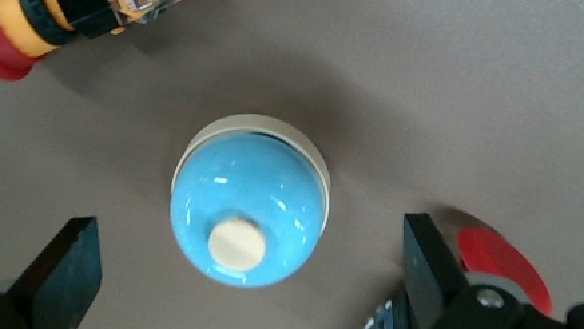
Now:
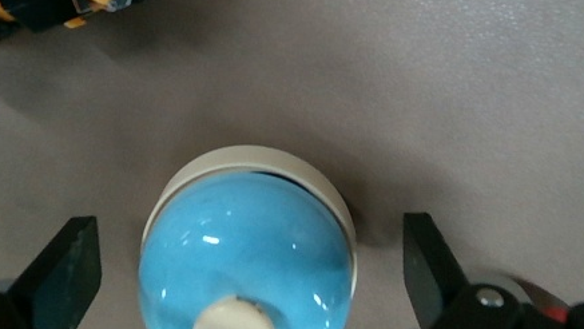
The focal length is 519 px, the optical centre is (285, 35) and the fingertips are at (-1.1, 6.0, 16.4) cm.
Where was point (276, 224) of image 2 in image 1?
[266, 169]
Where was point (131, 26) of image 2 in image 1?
[157, 28]
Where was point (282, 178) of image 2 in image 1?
[271, 137]
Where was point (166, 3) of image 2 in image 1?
[182, 10]
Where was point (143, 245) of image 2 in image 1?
[174, 184]
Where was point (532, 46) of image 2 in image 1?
[456, 34]
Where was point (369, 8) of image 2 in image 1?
[332, 10]
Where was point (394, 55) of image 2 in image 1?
[353, 42]
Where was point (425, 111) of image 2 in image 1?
[378, 83]
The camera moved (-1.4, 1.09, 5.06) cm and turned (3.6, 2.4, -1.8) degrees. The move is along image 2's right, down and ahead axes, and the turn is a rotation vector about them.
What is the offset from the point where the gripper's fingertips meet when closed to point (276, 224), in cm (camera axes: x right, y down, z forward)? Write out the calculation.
Same point in image 1: (266, 169)
Lens distortion: small
Corrected for the turn = (266, 169) rotated by (-3.6, -2.4, 1.8) degrees = (239, 204)
Disparity in x = 239 − 276 = -37 px
Pixels from centre = 239 − 285 = -46 px
Depth = (focal length × move right − pixels from centre × move ahead) ÷ disparity = (519 × (-1.4) − (-46) × 5.06) ÷ (-37) = (-726.6 − (-232.76)) ÷ (-37) = -493.84 ÷ (-37) = 13.3 cm
Right of the camera = (x − centre x) × depth ÷ focal length = (276 − 285) × 13.3 ÷ 519 = -0.2 cm
Down from the camera = (y − centre y) × depth ÷ focal length = (224 − 35) × 13.3 ÷ 519 = 4.8 cm
Offset = (right, down, depth) − fingertips = (-0.2, 4.8, 13.3) − (-1.1, 6.0, 16.4) = (0.9, -1.2, -3.1) cm
Between the fingers? maybe
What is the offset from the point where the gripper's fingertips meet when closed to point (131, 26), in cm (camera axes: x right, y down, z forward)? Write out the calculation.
Same point in image 1: (157, 28)
Lens distortion: small
Corrected for the turn = (157, 28) rotated by (-3.6, -2.4, 1.8) degrees = (133, 56)
Disparity in y = 56 − 26 = 30 px
Pixels from centre = 56 − 35 = 21 px
Depth = (focal length × move down − pixels from centre × move ahead) ÷ disparity = (519 × 1.09 − 21 × 5.06) ÷ 30 = (565.71 − 106.26) ÷ 30 = 459.45 ÷ 30 = 15.3 cm
Right of the camera = (x − centre x) × depth ÷ focal length = (131 − 285) × 15.3 ÷ 519 = -4.5 cm
Down from the camera = (y − centre y) × depth ÷ focal length = (26 − 35) × 15.3 ÷ 519 = -0.3 cm
Offset = (right, down, depth) − fingertips = (-4.5, -0.3, 15.3) − (-1.1, 6.0, 16.4) = (-3.4, -6.3, -1.1) cm
Between the fingers? no
